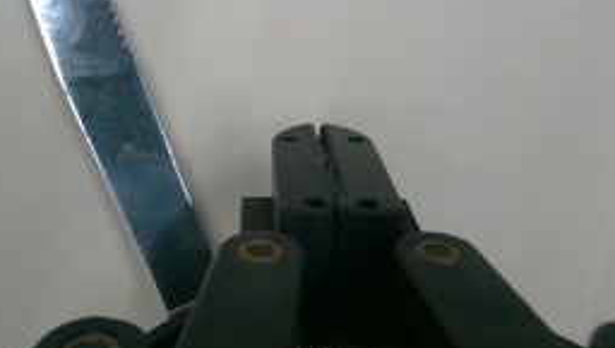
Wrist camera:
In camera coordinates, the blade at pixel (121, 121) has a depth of 10.9 centimetres.
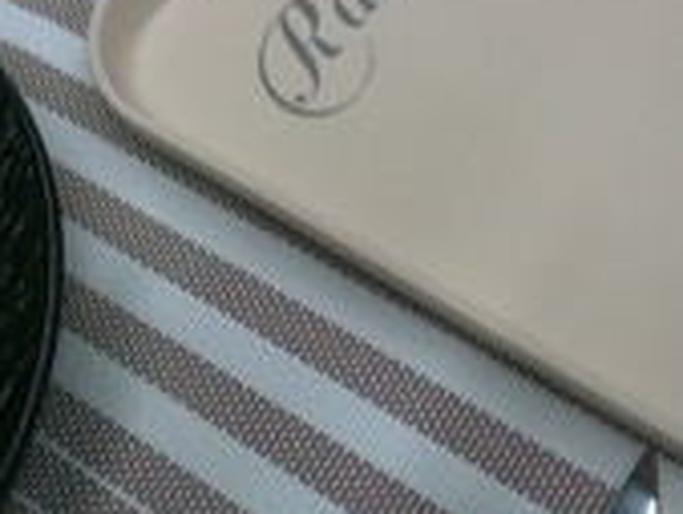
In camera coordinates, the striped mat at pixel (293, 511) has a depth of 18.1 centimetres.
